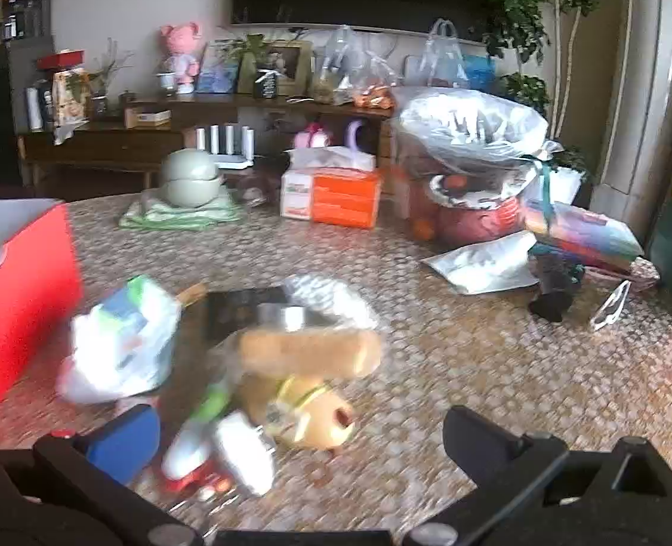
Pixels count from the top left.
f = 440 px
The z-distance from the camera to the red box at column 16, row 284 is 12.0 inches.
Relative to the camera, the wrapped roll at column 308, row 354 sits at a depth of 10.8 inches.
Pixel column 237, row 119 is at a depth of 76.4 inches.
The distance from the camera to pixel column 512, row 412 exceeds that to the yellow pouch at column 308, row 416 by 2.9 inches.
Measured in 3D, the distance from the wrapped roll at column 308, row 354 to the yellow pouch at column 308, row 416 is 1.5 inches.
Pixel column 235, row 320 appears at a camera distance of 14.8 inches.
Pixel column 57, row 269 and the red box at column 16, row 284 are 2.6 inches apart.
